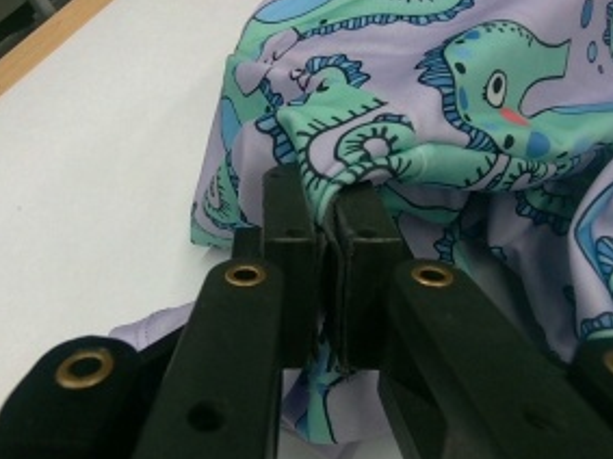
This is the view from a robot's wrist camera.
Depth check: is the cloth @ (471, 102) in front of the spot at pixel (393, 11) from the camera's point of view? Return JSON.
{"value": true}

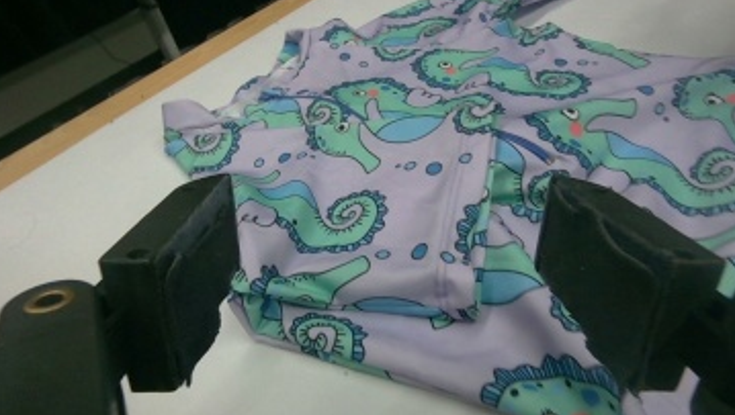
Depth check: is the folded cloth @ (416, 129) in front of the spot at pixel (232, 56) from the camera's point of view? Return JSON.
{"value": true}

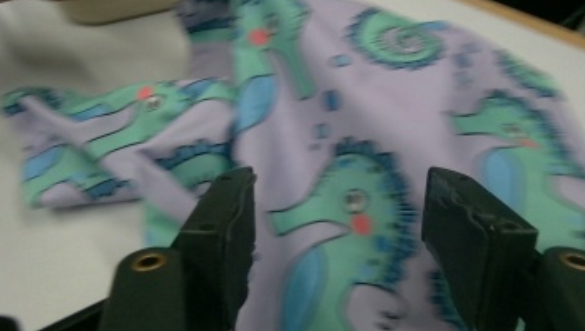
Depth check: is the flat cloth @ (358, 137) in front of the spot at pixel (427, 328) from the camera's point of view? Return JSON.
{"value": false}

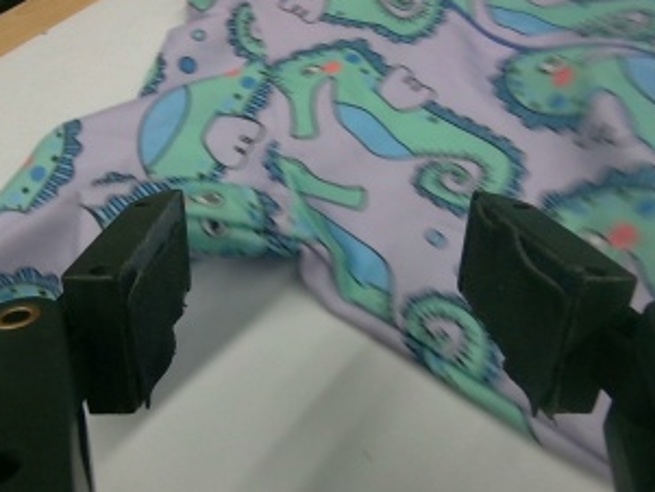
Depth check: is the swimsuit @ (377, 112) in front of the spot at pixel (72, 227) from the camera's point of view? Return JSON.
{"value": false}

